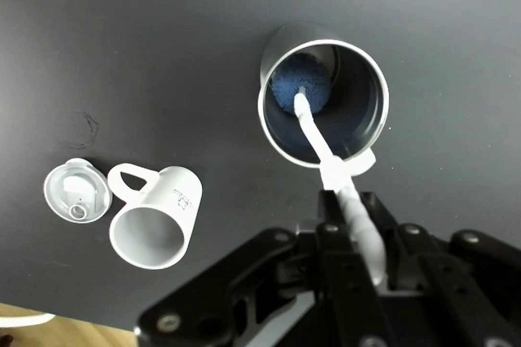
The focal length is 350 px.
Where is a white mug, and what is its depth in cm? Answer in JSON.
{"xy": [184, 193], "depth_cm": 42.9}
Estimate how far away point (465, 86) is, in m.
0.454
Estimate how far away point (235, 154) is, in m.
0.485
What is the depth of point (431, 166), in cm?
50.1
